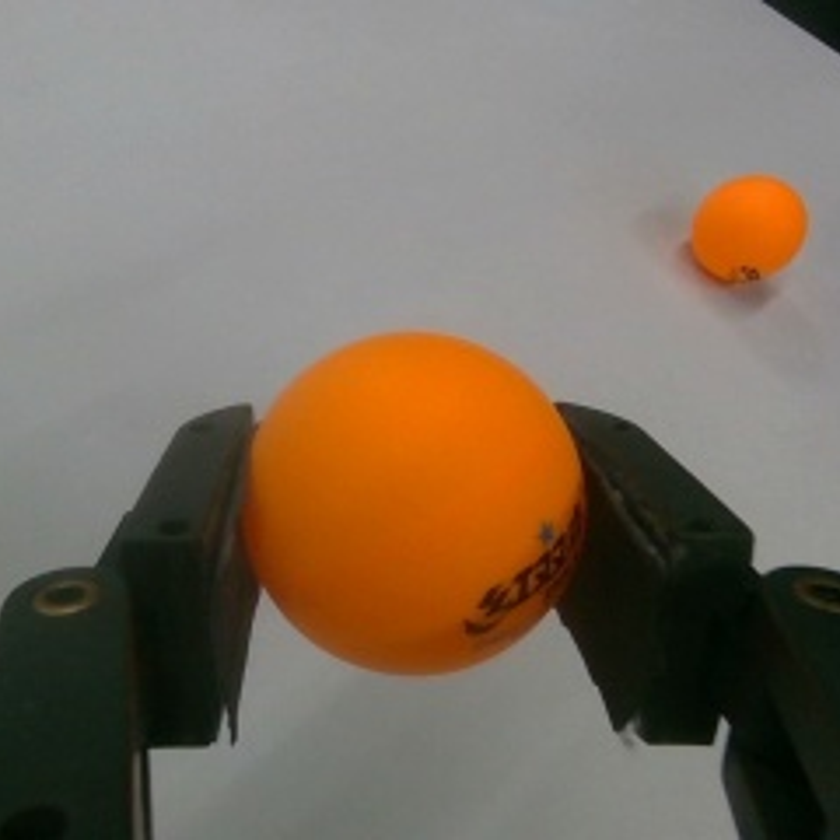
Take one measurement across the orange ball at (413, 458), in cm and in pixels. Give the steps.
Actual size ≈ 3.3 cm
Edge pixels: (413, 334), (413, 673)
Apparent size = 673 − 334 = 339 px
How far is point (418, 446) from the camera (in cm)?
6.7
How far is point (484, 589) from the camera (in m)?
0.07
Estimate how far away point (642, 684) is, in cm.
6.5
